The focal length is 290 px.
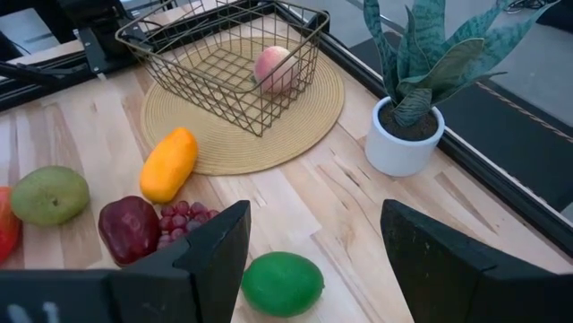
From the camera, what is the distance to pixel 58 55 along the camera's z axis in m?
0.662

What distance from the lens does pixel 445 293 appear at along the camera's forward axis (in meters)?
0.070

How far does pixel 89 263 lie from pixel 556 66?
254.4cm

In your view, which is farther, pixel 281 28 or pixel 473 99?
pixel 473 99

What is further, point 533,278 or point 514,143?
point 514,143

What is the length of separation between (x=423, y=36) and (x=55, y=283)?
0.383 m

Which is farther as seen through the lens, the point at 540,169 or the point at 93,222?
the point at 540,169

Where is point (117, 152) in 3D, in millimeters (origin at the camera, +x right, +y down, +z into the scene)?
(-286, -20, 481)

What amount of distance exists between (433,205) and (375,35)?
0.772 feet

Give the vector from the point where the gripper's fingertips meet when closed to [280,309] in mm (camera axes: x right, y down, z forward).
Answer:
(-18, 126, 176)

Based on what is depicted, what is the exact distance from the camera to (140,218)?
1.123ft

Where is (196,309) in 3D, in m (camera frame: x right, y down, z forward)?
(-0.021, 0.032, 0.064)

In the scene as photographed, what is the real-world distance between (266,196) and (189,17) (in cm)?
52.4

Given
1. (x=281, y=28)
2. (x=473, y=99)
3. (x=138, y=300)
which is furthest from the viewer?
(x=473, y=99)

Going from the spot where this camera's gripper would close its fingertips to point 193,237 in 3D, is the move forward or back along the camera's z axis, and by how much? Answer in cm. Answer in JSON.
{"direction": "back", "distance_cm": 3.5}

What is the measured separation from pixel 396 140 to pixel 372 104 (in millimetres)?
163

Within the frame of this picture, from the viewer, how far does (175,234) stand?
0.347 m

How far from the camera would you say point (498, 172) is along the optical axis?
39.9 centimetres

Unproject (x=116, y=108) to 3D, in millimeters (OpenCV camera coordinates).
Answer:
(-327, -107, 546)

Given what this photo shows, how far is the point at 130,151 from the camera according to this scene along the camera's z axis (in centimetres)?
48.1

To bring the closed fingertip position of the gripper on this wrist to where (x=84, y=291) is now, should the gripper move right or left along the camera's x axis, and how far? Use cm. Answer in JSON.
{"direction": "left", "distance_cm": 3.6}

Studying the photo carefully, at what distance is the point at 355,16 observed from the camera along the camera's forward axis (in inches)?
95.56

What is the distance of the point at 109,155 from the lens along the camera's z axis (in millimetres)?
478

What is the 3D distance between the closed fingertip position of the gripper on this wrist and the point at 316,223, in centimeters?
28.7

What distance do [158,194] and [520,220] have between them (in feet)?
1.583

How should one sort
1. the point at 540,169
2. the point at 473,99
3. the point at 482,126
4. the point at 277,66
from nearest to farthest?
1. the point at 277,66
2. the point at 540,169
3. the point at 482,126
4. the point at 473,99

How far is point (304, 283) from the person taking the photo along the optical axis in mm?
291
